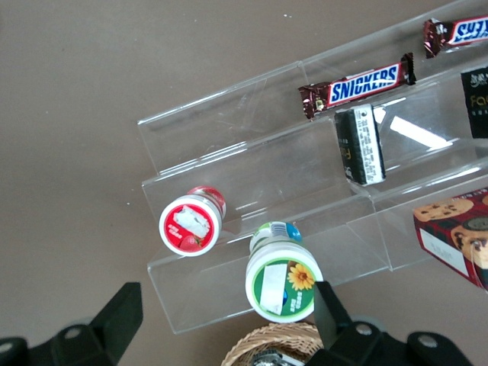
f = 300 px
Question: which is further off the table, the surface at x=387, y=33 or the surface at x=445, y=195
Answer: The surface at x=445, y=195.

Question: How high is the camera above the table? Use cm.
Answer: ~42.6 centimetres.

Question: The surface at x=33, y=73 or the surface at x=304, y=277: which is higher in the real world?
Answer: The surface at x=304, y=277.

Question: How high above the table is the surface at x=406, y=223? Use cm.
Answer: ~14.9 centimetres.

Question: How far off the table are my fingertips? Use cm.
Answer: ~28.0 centimetres.

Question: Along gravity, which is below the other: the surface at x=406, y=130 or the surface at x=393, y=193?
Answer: The surface at x=406, y=130.

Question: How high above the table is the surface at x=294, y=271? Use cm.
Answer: ~23.4 centimetres.

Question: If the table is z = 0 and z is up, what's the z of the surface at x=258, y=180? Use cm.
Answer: ~2.1 centimetres.

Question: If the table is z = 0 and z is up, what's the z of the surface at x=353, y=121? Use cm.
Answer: ~14.4 centimetres.

